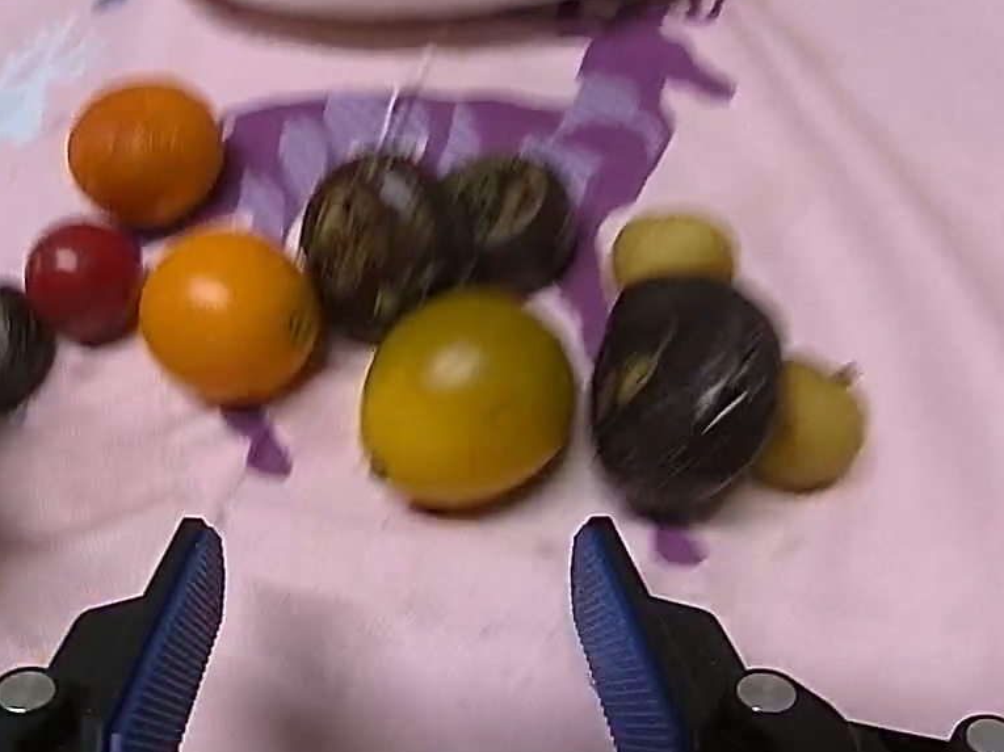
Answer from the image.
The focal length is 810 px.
Question: The orange at <143, 146> or the yellow fruit at <471, 389>, which one's closer? Reply in plain English.
Answer: Closer: the yellow fruit

Question: Estimate the yellow fruit at <471, 389>'s real width, not how big it looks in the image. Measure in mm. Reply in plain English.
Answer: Maybe 39 millimetres.

